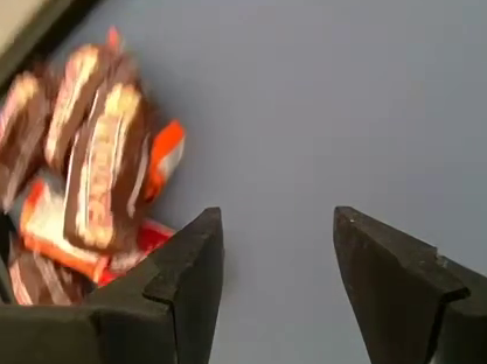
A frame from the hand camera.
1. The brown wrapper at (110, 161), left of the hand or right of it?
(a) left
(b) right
(a) left
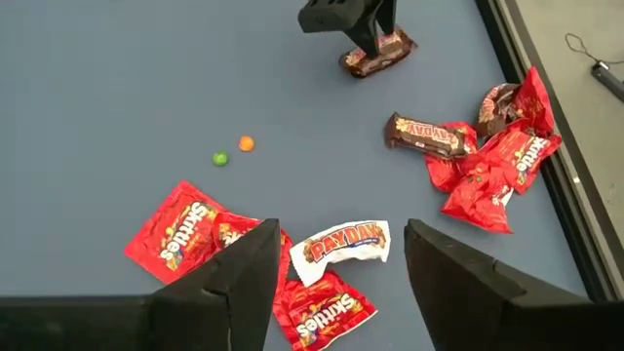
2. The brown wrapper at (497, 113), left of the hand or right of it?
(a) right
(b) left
(a) right
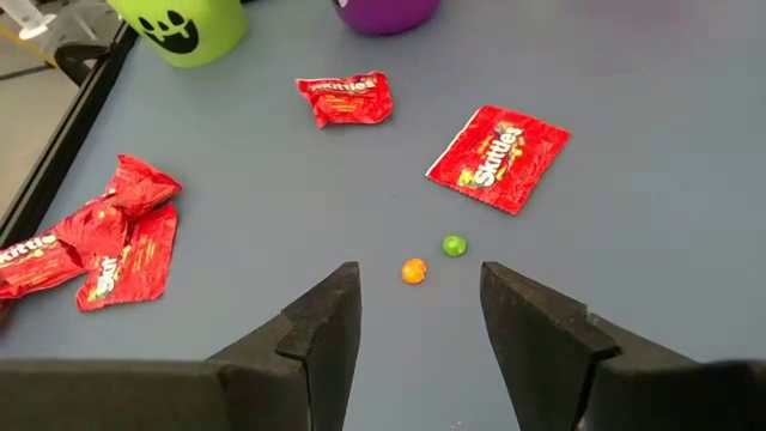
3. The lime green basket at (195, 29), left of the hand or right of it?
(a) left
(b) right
(a) left
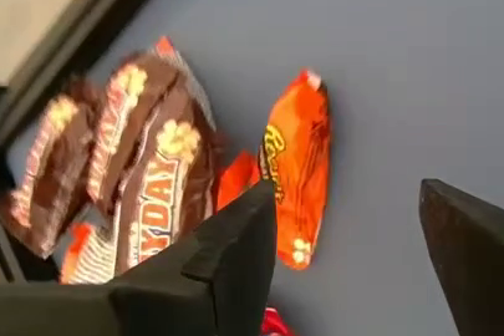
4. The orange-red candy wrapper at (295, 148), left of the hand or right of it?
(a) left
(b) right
(a) left
